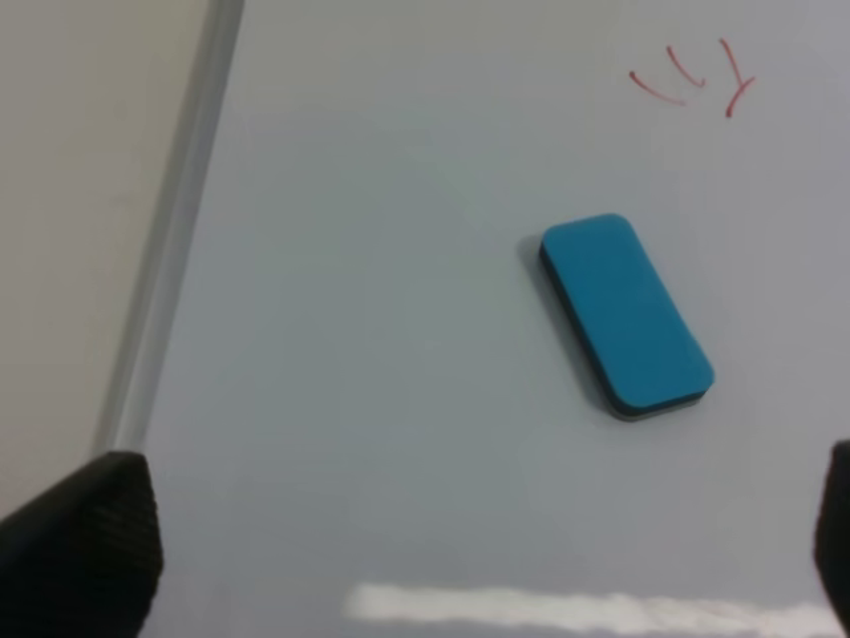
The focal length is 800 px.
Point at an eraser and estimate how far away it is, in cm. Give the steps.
Location: (651, 366)
Opposite edges: (578, 337), (668, 292)
Span in pixels = sqrt((668 - 578)^2 + (337 - 292)^2) = 101 px
Physical span: about 5.1 cm
Depth = focal length * physical span / span in pixels = 800 * 5.1 / 101 = 40.4 cm
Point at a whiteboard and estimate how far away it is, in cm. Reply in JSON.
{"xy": [379, 415], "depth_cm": 38.0}
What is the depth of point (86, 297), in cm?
41.5
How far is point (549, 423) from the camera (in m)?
0.38
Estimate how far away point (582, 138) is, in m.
0.47
